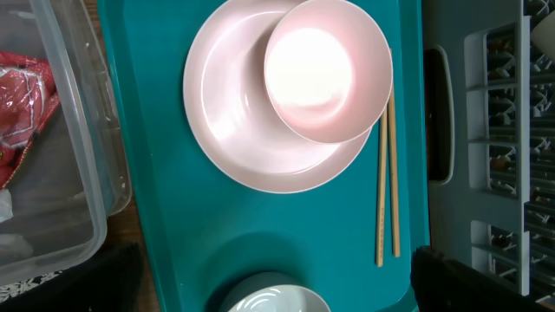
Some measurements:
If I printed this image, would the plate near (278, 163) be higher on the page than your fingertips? Yes
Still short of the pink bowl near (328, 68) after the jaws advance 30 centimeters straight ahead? No
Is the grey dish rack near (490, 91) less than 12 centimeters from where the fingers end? No
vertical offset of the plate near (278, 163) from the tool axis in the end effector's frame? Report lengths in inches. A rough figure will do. 2 down
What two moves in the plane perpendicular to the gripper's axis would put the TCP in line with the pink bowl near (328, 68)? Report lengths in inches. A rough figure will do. 2 to the right, 1 up
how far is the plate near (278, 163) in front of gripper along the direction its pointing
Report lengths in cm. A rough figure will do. 18
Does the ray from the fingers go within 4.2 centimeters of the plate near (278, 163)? No
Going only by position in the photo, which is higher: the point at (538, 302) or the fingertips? The fingertips
